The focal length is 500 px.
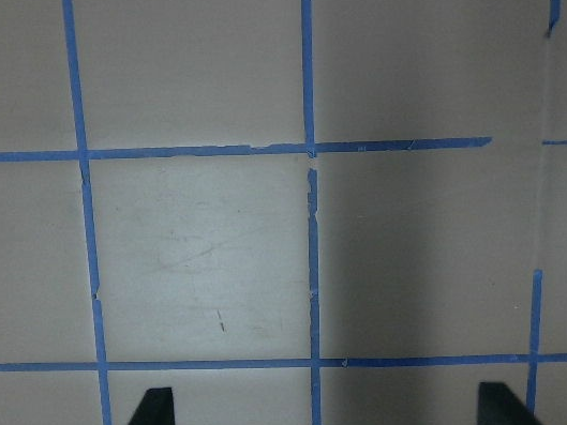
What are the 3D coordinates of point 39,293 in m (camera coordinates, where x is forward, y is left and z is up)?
(0.551, 0.271, -0.091)

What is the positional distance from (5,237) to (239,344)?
0.281 m

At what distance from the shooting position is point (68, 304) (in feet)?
1.811

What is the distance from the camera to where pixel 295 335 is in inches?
21.70

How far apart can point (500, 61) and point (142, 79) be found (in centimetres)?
36.3

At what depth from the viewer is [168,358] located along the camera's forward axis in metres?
0.560

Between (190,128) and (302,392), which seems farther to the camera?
(302,392)

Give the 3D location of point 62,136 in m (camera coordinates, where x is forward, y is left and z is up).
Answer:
(0.523, 0.232, 0.080)

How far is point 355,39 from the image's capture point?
0.500 meters

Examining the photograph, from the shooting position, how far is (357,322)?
547 mm

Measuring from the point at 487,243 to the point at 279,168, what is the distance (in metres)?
0.235

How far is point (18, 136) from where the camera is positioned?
524mm

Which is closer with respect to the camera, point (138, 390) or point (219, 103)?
point (219, 103)

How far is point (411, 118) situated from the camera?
20.11 inches

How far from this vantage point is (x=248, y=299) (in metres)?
0.546

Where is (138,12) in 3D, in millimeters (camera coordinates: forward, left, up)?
(501, 145, 201)

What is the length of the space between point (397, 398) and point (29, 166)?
477mm

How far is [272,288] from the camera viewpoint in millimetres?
543

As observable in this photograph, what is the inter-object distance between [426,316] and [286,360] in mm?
162

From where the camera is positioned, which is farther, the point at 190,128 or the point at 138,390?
the point at 138,390

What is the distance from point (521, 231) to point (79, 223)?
1.549 feet
